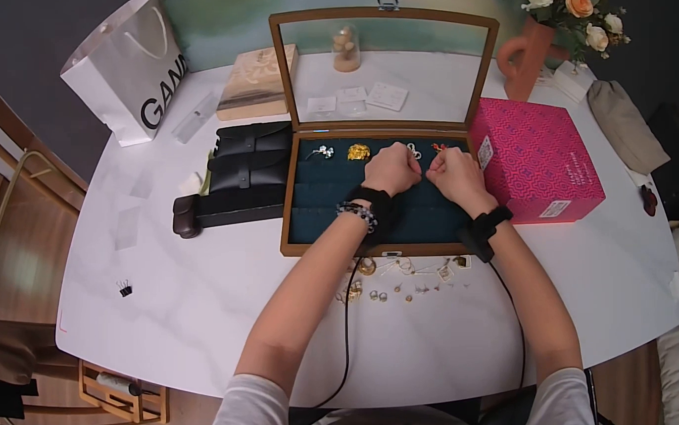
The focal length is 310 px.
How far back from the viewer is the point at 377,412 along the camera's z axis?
475mm

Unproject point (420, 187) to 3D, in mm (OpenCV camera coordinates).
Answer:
(142, -44, 517)

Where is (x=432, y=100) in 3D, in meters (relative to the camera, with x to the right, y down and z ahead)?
(0.213, -0.259, 0.648)

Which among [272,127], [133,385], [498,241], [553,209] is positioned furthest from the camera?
[133,385]

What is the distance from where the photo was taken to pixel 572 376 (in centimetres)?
24.8

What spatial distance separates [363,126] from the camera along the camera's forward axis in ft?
1.91

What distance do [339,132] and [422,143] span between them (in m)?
0.17

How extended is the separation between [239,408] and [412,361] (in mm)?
272

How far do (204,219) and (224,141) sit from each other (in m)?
0.19

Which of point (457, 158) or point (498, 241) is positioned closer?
point (498, 241)

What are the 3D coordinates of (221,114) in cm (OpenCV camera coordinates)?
(-28.0, -23.4, 66.1)

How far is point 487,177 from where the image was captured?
48.3 cm

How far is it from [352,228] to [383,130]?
0.28 m

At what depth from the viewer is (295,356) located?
0.31 meters

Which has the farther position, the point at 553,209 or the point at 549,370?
the point at 553,209

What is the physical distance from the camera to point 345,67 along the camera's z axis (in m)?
0.71

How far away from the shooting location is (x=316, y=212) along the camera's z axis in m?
0.52

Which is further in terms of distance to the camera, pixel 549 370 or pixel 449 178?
pixel 449 178

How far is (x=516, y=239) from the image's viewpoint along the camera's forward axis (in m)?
0.37

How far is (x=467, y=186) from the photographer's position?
0.42 m

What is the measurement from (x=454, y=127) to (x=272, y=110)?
1.284 ft

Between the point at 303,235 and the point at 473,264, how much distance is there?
0.962 feet

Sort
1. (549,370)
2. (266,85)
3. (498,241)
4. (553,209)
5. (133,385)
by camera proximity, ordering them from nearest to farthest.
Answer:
(549,370) < (498,241) < (553,209) < (266,85) < (133,385)
